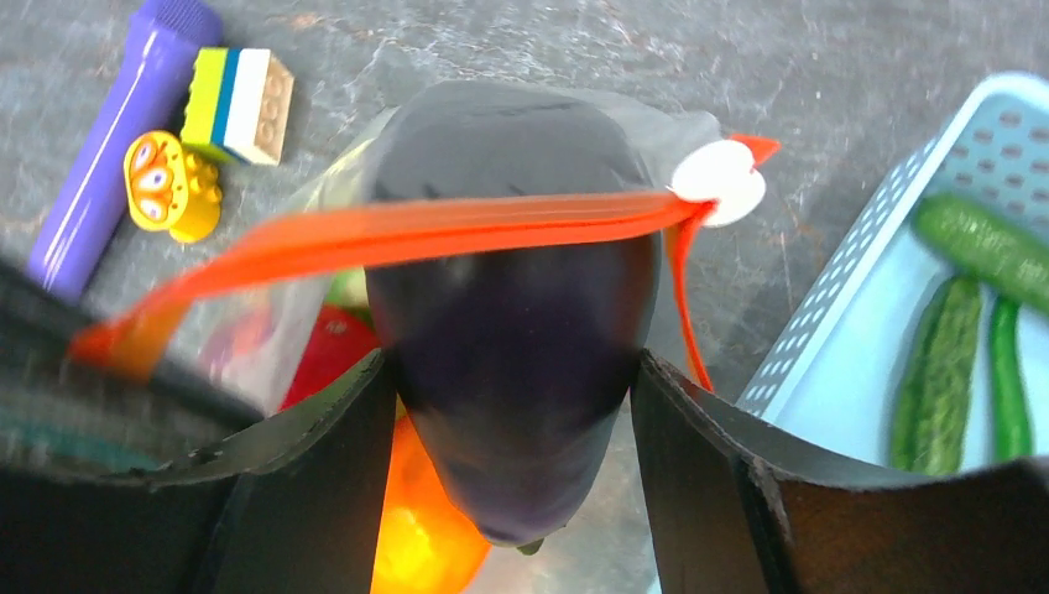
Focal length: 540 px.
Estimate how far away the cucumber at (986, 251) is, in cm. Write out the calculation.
True size ≈ 3.2 cm
Opposite edges: (973, 275), (1005, 219)
Size in the image = sqrt((1005 - 973)^2 + (275 - 219)^2) = 64 px
Depth = focal length * true size / size in the image = 540 * 3.2 / 64 = 27.0 cm
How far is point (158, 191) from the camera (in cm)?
32.5
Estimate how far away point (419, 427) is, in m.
0.138
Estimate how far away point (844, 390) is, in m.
0.299
